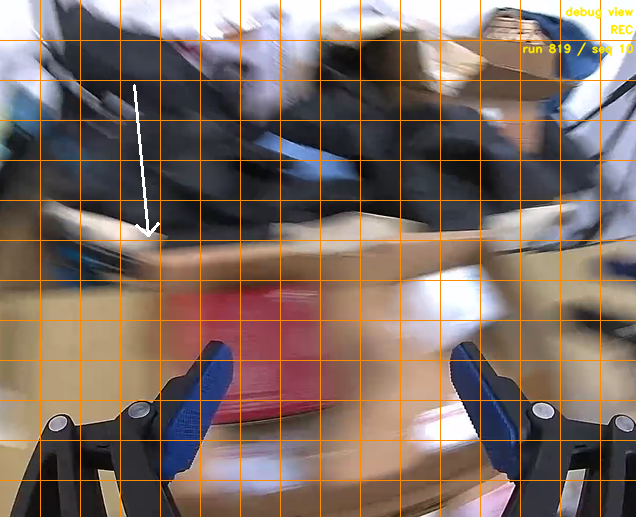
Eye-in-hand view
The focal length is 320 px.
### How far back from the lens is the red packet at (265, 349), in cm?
It's 23.0 cm away.

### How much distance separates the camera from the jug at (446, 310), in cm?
Estimated at 25.4 cm.

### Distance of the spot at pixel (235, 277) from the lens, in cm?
The camera is 25.1 cm from the spot at pixel (235, 277).

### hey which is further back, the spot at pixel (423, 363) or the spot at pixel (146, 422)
That would be the spot at pixel (423, 363).

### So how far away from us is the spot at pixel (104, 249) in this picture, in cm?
It's about 32.8 cm away.

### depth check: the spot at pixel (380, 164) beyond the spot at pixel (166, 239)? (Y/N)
Y

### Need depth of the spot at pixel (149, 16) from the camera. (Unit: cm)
44.0 cm from the camera.

